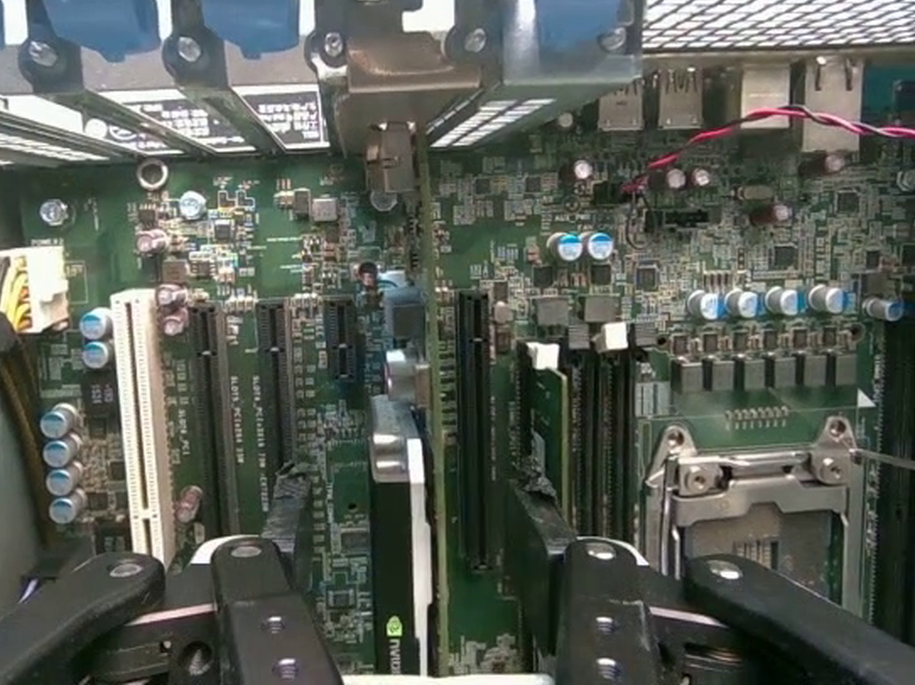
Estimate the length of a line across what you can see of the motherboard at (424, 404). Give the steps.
Actual size ≈ 27.4 cm
Opposite edges: (45, 436), (891, 365)
Size in pixels = √((891 − 45)² + (436 − 365)²) = 849 px
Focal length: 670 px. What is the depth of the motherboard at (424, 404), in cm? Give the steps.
Distance from the camera = focal length × actual size ÷ size in pixels = 670 × 27.4 ÷ 849 = 21.6 cm
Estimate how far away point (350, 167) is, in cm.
20.5
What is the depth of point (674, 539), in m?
0.22
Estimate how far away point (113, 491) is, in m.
0.21
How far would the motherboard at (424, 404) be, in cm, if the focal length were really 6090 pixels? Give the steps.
Distance from the camera = focal length × actual size ÷ size in pixels = 6090 × 27.4 ÷ 849 = 196.5 cm
